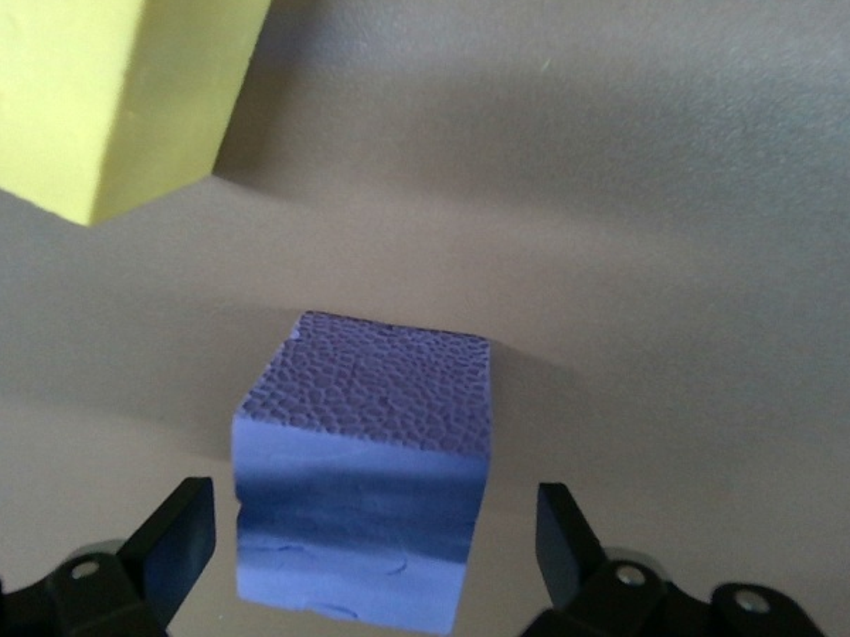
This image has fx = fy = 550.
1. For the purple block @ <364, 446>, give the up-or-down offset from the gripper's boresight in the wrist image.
32 millimeters up
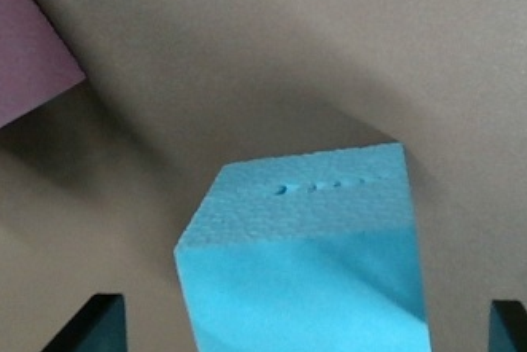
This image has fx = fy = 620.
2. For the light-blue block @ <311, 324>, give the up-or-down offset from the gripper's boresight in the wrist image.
8 millimeters up
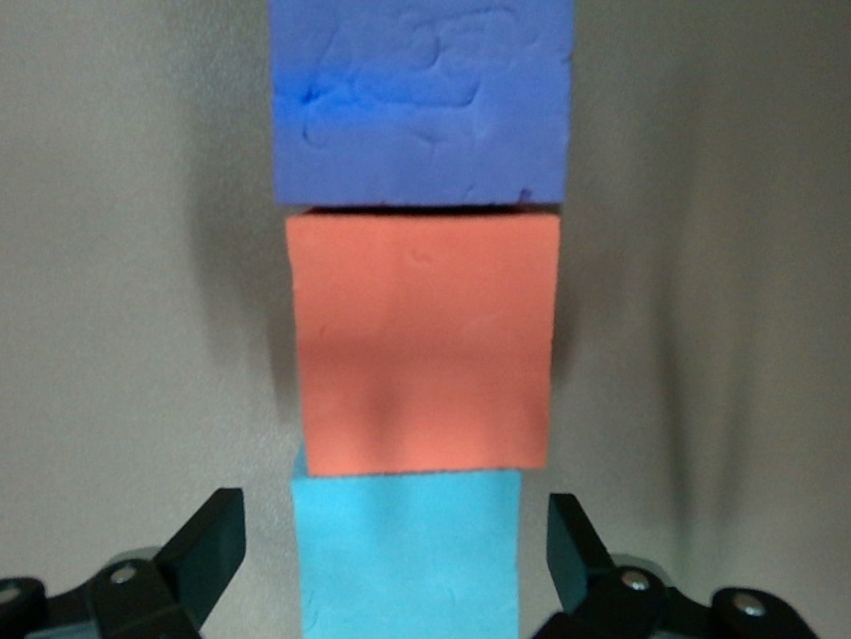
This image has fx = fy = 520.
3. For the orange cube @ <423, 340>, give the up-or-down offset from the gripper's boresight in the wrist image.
62 millimeters up
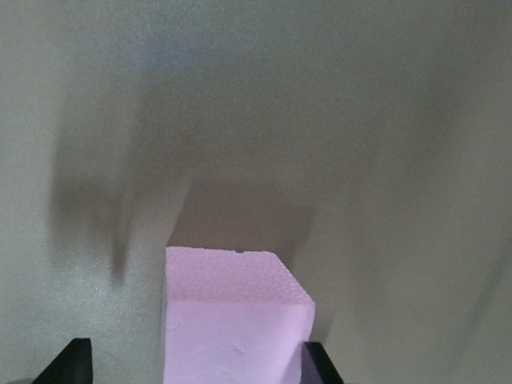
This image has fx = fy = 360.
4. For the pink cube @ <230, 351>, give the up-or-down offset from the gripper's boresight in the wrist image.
13 millimeters up
